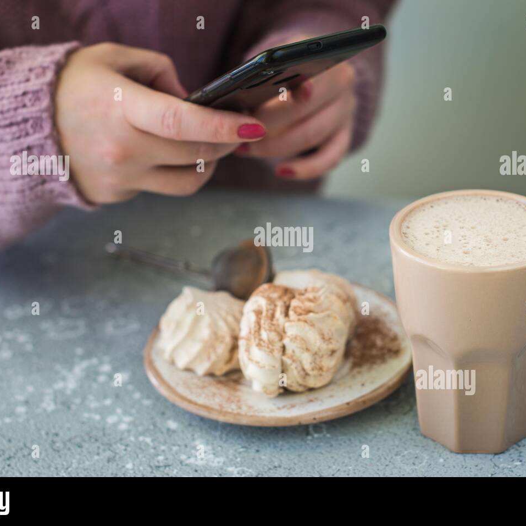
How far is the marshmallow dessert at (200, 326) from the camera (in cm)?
60.5
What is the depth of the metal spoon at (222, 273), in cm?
69.2
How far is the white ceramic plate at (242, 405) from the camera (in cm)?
56.7
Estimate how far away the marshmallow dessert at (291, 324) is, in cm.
56.0
